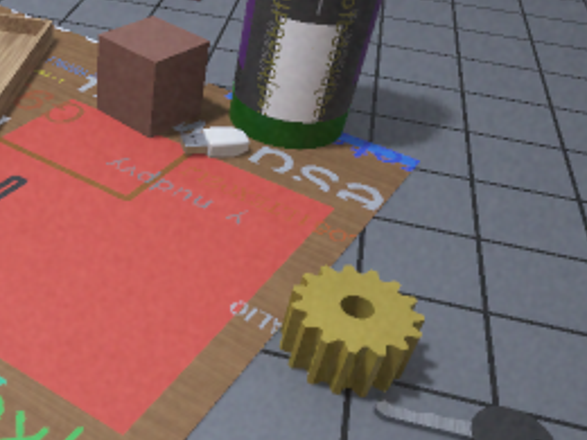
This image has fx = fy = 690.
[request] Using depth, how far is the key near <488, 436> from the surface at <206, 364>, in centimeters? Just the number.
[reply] 9.5
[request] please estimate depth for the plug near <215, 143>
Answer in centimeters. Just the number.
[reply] 34.7
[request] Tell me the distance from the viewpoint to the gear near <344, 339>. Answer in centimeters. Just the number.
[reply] 23.5
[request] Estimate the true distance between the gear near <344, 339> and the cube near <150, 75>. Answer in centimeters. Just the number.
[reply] 17.3
